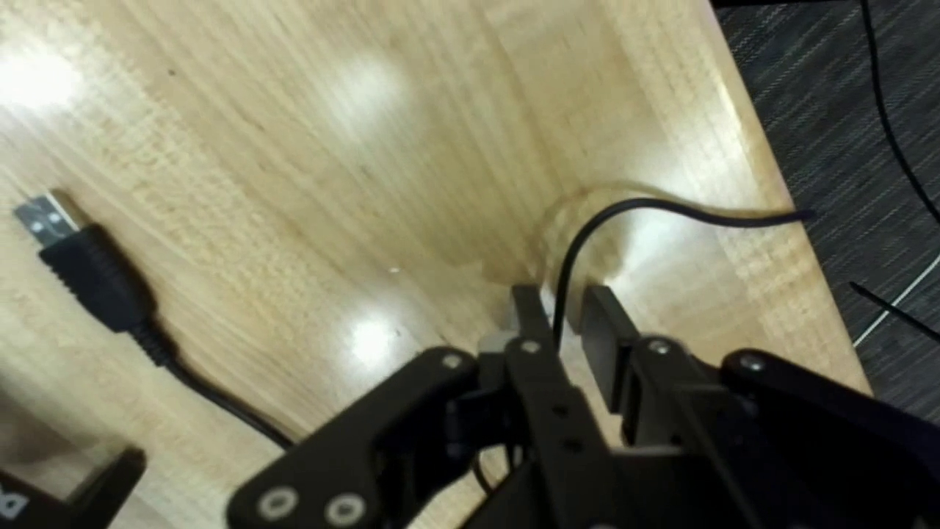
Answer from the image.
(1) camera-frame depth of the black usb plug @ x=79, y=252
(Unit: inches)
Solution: Somewhere near 5.7 inches.
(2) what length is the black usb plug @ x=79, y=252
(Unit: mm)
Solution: I'd guess 57 millimeters.
